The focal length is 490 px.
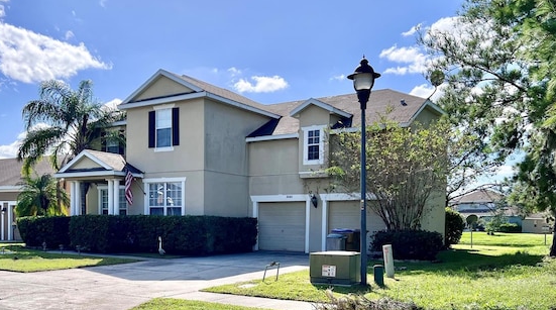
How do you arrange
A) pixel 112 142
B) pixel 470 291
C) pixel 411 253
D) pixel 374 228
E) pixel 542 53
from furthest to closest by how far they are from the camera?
pixel 112 142, pixel 374 228, pixel 411 253, pixel 470 291, pixel 542 53

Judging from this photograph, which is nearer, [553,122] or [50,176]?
[553,122]

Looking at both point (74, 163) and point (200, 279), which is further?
point (74, 163)

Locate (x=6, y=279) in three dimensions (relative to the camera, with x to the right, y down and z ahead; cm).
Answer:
(-710, 325, 1295)

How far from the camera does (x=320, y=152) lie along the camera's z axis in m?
20.0

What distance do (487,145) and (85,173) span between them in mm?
16912

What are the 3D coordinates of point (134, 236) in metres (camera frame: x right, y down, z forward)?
(-5.92, 3.38, 20.45)

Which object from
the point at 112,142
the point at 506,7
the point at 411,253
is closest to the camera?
the point at 506,7

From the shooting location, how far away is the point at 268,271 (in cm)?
1452

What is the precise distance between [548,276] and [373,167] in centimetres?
634

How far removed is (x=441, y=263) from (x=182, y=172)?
11.0 metres

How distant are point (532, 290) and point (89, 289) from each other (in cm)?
958

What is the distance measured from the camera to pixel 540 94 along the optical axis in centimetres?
1180

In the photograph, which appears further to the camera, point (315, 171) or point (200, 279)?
point (315, 171)

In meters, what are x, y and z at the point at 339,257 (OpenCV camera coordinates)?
(1.40, 2.34, 11.24)

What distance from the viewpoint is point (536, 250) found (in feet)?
71.5

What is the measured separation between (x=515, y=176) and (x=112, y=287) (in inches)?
636

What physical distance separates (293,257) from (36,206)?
1419 centimetres

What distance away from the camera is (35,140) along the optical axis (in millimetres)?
24199

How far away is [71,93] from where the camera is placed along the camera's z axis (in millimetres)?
24961

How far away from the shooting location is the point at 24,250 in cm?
2116

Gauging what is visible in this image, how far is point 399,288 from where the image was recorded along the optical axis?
10.5 metres

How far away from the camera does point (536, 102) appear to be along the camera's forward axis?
11.2m
